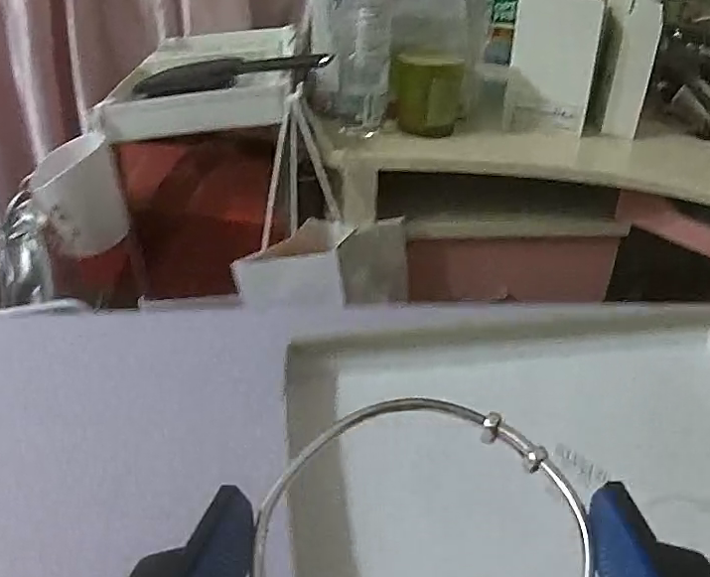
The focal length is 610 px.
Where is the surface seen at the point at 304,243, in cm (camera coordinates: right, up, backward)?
(-5.6, 4.9, -67.1)

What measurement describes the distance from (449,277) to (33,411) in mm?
549

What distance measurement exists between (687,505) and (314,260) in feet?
1.442

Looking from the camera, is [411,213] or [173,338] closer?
[173,338]

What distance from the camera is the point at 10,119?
91.2 cm

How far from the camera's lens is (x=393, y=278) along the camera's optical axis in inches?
28.44

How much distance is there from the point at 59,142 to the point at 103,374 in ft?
2.401

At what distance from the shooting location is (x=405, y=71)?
67.5 centimetres

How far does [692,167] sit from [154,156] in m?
0.704

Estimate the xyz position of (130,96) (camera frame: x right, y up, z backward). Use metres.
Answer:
(-0.269, 0.230, -0.669)

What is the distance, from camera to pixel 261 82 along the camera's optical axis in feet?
2.064

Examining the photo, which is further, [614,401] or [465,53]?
[465,53]

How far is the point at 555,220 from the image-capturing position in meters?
0.749

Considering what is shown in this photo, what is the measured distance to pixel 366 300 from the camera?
0.719m

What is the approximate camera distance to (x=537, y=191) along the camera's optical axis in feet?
2.557

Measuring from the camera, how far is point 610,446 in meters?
0.311

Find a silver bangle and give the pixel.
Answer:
(422, 571)
